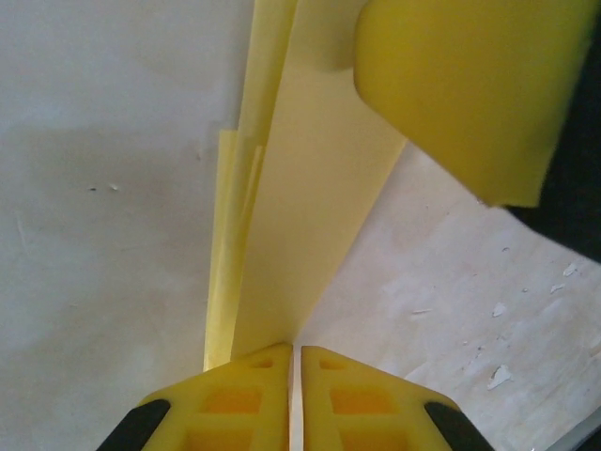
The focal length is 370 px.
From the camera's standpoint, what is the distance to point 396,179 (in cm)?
9.6

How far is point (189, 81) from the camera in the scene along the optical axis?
0.065 m

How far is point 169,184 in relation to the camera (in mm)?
70

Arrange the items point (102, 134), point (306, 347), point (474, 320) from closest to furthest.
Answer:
point (102, 134) → point (306, 347) → point (474, 320)

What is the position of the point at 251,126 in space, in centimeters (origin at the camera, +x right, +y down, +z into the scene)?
(-0.8, -2.0, 7.2)

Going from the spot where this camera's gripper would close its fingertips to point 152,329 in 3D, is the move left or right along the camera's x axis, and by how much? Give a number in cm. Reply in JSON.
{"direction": "left", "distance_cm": 3.1}

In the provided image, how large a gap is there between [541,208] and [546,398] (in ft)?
0.719

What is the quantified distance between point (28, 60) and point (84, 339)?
0.050 meters

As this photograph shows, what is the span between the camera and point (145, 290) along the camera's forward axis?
2.94 inches

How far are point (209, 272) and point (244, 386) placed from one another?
2.4 cm

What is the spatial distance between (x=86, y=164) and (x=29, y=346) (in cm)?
3.6

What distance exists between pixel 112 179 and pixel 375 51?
5.0cm

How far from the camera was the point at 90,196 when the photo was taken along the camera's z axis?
64 millimetres

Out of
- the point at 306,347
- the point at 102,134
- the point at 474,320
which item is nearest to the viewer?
the point at 102,134

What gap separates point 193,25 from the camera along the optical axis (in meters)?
0.063

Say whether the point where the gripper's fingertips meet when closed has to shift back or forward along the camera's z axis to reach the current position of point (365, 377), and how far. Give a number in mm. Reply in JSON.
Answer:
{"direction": "back", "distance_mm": 21}

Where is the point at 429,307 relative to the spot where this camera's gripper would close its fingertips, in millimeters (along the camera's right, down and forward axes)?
(44, -8, 28)

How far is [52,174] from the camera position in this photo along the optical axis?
0.060 m

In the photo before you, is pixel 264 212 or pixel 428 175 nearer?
pixel 264 212

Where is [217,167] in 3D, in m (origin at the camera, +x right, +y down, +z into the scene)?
(-0.015, -0.012, 0.073)

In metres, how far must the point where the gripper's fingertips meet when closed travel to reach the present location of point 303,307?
0.014

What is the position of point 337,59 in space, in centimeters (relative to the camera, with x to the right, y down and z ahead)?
(0.9, -3.4, 7.3)

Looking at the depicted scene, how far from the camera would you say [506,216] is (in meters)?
0.125

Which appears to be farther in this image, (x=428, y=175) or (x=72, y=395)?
(x=428, y=175)

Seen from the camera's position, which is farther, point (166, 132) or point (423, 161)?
point (423, 161)

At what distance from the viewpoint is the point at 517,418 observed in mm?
194

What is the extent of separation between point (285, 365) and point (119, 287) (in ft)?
0.122
